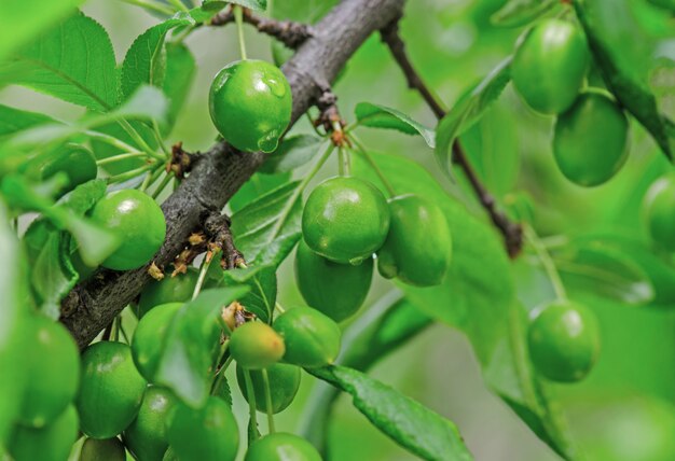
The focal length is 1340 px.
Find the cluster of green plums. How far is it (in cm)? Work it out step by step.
Pixel: (572, 101)
Endpoints: (535, 26), (608, 179)
Size in the image = sqrt((608 - 535)**2 + (179 - 26)**2) = 170 px
True size ~ 4.4 cm
Depth = focal length * true size / size in the image = 1340 * 4.4 / 170 = 34.7 cm
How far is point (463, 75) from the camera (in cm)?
51.8
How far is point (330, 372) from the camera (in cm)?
27.8
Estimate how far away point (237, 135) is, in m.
0.294
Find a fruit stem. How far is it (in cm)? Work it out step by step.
Pixel: (301, 190)
Endpoints: (272, 237), (332, 143)
Size in the image = sqrt((332 - 272)**2 + (237 - 143)**2) = 112 px
True size ~ 2.8 cm
Depth = focal length * true size / size in the image = 1340 * 2.8 / 112 = 33.5 cm
